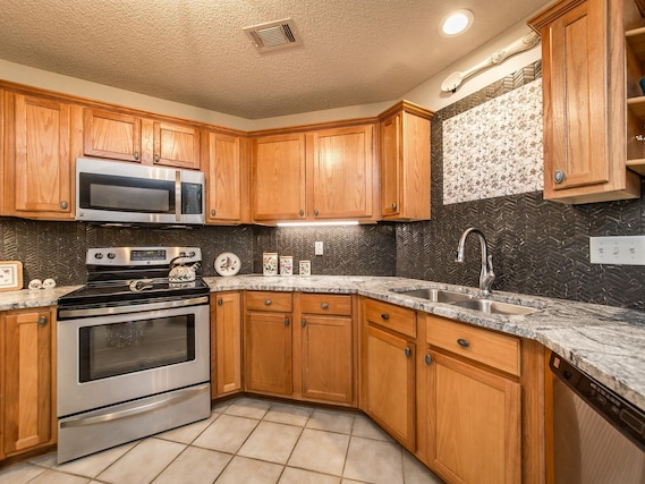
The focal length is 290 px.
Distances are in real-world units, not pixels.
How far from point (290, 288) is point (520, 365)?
1.47 metres

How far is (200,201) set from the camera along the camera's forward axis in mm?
2363

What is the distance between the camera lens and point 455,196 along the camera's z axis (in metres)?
2.04

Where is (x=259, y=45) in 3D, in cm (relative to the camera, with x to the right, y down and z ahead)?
(-41, -127, 189)

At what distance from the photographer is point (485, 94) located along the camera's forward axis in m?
1.83

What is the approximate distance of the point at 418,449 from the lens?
1526mm

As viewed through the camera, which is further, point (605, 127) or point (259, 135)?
point (259, 135)

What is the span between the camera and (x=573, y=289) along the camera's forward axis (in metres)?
1.42

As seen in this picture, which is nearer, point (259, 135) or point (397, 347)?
point (397, 347)

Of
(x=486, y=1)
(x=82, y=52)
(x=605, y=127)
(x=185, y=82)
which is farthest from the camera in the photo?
(x=185, y=82)

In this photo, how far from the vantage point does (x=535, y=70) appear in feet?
5.09

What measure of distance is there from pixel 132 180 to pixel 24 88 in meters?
0.78

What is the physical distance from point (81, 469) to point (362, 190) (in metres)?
2.46

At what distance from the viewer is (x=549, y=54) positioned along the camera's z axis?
4.10 feet

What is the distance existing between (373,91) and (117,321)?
2.53m

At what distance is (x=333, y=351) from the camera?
2.09m

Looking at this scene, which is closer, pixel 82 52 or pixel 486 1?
pixel 486 1

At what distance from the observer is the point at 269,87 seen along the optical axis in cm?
240

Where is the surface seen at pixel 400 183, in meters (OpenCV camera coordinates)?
(0.58, -0.44, 2.14)

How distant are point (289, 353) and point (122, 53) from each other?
2362 mm

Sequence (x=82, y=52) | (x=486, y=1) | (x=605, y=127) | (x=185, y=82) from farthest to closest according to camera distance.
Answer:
(x=185, y=82) → (x=82, y=52) → (x=486, y=1) → (x=605, y=127)

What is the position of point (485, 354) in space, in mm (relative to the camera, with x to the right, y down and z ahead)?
(671, 461, 1173)

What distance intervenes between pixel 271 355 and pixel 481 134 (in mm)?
2145
